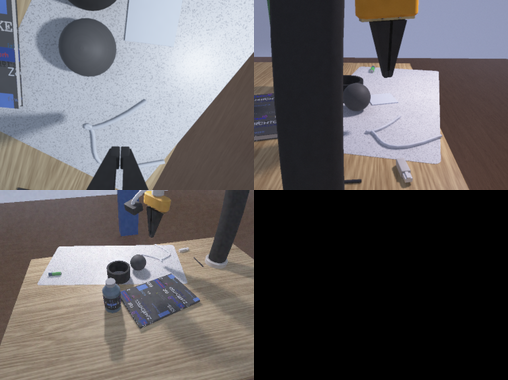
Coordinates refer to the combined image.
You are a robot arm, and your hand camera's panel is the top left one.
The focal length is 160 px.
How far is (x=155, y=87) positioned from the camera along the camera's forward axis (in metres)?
0.238

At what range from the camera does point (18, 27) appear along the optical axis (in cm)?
20.7

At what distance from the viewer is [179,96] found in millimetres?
244

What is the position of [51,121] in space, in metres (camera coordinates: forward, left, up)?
(0.246, 0.119, -0.042)

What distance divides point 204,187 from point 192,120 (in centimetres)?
158.7

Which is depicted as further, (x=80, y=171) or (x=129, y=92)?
(x=80, y=171)

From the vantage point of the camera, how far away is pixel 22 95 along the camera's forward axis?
0.233m

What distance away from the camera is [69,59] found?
0.163 m

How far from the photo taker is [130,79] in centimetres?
23.3

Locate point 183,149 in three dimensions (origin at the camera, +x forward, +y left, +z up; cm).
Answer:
(134.1, -48.7, -47.4)

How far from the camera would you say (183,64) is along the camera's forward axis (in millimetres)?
230

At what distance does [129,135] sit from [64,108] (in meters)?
0.113

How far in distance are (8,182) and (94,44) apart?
0.295 m

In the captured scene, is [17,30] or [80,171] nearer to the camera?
[17,30]

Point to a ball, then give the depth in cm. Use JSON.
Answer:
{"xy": [87, 47], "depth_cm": 15.5}

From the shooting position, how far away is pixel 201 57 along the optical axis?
0.229 meters

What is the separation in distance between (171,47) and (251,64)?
1.290 metres

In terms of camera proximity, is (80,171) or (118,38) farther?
(80,171)
